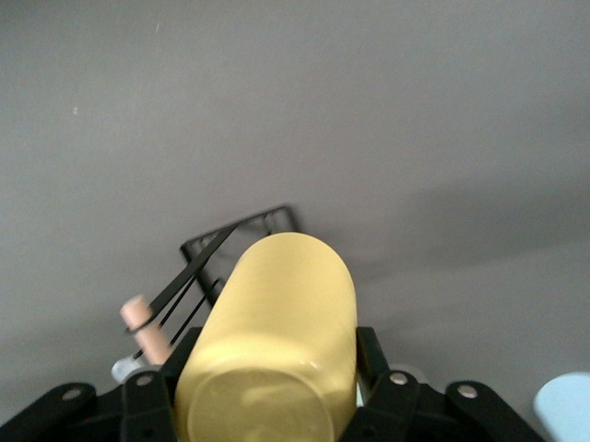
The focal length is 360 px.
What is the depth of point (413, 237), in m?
0.354
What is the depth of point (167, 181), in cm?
37.6
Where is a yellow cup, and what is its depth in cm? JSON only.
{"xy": [267, 377], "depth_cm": 10.4}
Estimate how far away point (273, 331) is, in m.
0.113
